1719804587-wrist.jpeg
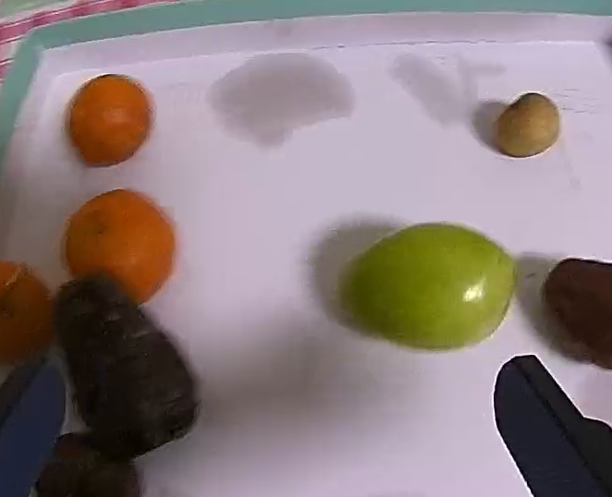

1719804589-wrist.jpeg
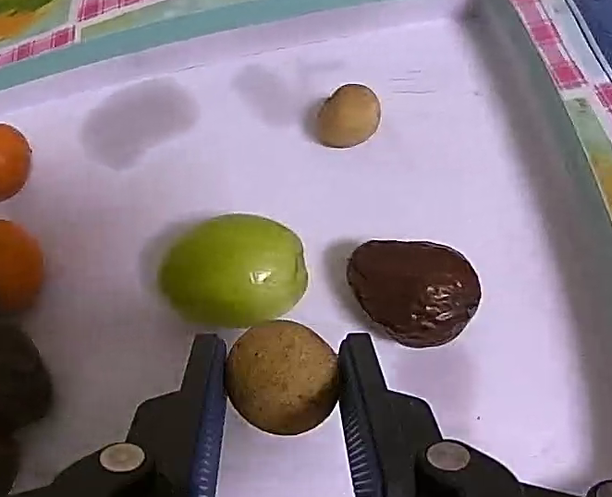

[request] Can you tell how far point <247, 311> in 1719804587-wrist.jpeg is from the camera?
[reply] 18.8 cm
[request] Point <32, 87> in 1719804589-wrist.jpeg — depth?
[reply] 25.7 cm
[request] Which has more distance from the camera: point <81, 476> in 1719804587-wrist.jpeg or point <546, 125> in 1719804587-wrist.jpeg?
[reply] point <546, 125> in 1719804587-wrist.jpeg
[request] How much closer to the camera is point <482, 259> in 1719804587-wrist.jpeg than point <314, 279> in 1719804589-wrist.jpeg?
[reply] 5.0 cm
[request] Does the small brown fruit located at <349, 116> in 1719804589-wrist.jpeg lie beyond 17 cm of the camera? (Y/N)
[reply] Y
